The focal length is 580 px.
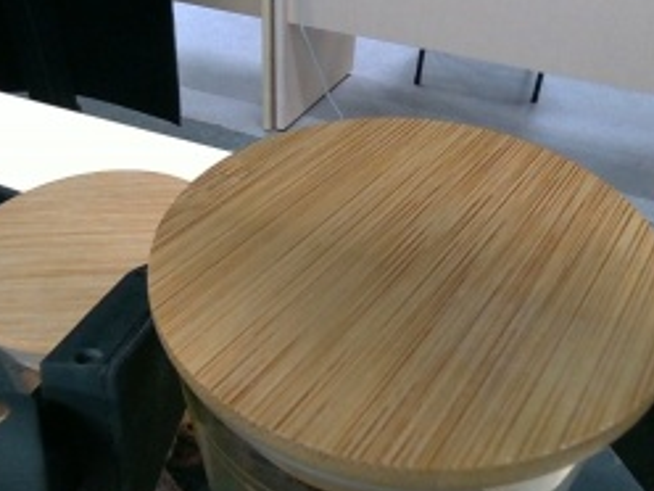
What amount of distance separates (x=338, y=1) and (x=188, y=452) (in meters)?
1.488

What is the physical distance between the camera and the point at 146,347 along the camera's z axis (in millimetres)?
68

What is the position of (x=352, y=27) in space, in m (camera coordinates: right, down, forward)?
(0.066, -0.572, 1.514)

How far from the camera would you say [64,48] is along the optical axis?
1257 mm

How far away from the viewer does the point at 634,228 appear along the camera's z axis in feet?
0.222

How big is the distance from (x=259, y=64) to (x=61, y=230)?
83.47 inches

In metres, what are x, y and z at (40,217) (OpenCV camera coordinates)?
(-0.074, -0.007, 0.149)

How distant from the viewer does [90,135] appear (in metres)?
0.387

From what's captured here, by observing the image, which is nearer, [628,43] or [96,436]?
[96,436]

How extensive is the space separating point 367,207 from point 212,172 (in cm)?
2.1

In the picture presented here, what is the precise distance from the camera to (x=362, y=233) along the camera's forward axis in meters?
0.067

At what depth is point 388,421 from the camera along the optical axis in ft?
0.159

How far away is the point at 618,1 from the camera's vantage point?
1.228 metres

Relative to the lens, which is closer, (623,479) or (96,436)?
(96,436)

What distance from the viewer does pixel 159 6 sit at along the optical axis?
1181 millimetres

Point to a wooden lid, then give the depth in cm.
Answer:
(417, 286), 6.0 cm

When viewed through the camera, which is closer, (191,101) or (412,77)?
(191,101)
